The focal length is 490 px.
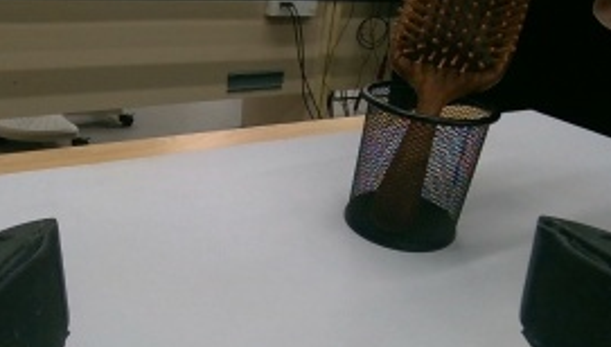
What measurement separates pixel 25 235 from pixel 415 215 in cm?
29.3

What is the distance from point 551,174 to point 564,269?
0.472 m

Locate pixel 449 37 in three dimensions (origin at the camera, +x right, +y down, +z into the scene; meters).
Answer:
(0.097, -0.092, 0.357)

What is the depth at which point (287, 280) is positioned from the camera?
0.302 m

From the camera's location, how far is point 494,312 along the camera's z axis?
11.86 inches

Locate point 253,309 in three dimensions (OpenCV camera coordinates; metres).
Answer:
(-0.030, 0.078, 0.273)

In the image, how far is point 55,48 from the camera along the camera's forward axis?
1284 millimetres

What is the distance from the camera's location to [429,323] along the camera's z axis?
0.932 feet

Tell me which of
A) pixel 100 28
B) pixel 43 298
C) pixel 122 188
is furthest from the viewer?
pixel 100 28

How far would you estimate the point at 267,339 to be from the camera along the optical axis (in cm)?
25.3

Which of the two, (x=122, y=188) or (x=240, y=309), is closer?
(x=240, y=309)

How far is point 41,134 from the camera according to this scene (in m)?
1.770

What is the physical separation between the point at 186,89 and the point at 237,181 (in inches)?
47.59

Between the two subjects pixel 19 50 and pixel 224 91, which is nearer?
pixel 19 50

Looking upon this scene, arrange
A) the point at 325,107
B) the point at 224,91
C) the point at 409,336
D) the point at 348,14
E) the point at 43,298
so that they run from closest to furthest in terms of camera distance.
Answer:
1. the point at 43,298
2. the point at 409,336
3. the point at 224,91
4. the point at 348,14
5. the point at 325,107

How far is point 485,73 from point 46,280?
33.8 cm

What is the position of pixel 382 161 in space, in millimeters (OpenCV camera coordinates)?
(50, -8, 340)

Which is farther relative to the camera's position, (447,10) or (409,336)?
(447,10)

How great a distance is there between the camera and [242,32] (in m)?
1.573

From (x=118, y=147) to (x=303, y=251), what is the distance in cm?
27.3

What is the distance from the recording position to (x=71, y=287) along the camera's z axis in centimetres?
26.7

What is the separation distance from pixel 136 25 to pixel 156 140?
987 mm

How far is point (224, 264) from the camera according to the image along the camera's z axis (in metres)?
0.308
